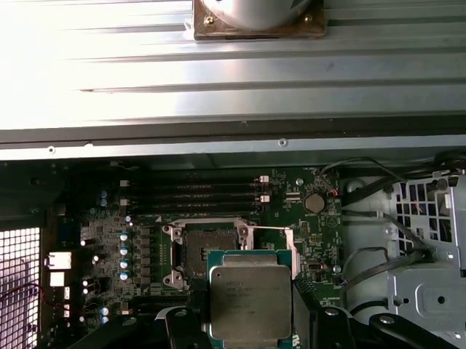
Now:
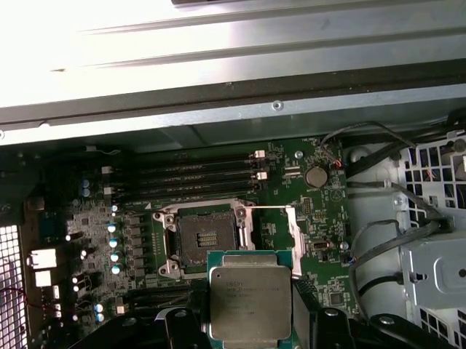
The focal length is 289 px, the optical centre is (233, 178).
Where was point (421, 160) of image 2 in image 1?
[410, 194]
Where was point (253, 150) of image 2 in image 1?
[258, 175]
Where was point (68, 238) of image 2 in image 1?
[82, 243]
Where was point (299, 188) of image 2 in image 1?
[298, 212]
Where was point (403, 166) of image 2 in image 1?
[394, 198]
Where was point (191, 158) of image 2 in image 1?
[201, 178]
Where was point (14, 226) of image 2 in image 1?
[38, 228]
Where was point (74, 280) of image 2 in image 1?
[84, 283]
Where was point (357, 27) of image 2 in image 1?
[358, 71]
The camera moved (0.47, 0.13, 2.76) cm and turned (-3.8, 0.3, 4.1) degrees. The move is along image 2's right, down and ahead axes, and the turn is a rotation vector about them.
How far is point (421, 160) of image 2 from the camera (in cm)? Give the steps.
Match in image 1: (410, 194)
Lens distortion: small
With the camera's turn undone = (410, 194) rotated by (3.8, -0.3, -4.1) degrees = (408, 162)
Parallax in x = 408 − 421 = -13 px
Pixels from centre = 408 − 233 = 175 px
Depth = (focal length × move right − pixels from centre × move ahead) / parallax = (289 × 0.47 − 175 × 2.76) / (-13) = (135.83 − 483) / (-13) = -347.17 / (-13) = 26.7 cm
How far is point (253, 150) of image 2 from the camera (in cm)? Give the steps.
Match in image 1: (258, 175)
Lens distortion: small
With the camera's turn undone = (258, 175) rotated by (3.8, -0.3, -4.1) degrees = (256, 154)
Parallax in y = 154 − 150 = 4 px, too small to triangulate
Depth ≈ 28.7 cm
